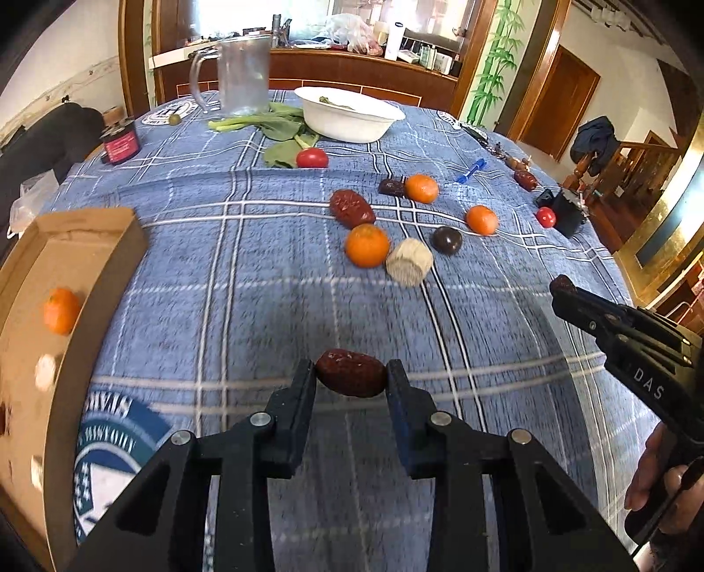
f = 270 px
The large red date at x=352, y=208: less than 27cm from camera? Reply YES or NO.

YES

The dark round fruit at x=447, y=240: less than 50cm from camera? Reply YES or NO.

YES

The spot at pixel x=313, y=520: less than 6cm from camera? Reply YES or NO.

NO

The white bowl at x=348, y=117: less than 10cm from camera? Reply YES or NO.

NO

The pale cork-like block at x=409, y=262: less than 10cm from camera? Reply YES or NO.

NO

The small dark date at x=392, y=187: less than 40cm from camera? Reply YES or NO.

YES

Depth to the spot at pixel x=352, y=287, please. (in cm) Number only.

18.7

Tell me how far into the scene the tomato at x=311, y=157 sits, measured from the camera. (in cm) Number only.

24.5

